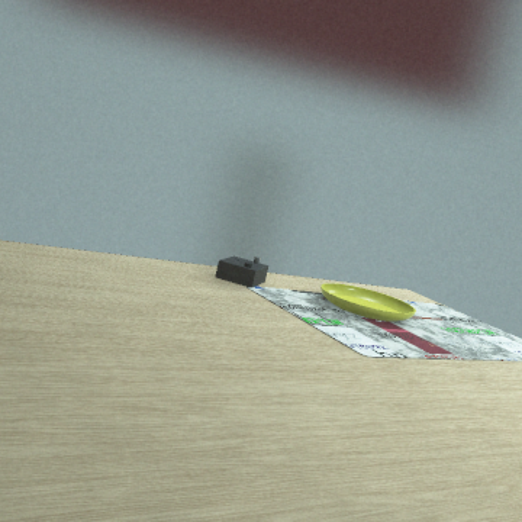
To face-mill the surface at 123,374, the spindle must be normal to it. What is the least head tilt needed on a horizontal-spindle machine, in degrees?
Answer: 90 degrees.
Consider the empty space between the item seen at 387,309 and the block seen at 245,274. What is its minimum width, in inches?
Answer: 4 in.
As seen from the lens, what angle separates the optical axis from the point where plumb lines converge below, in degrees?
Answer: 81 degrees.
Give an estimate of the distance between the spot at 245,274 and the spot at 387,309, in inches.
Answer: 10 in.
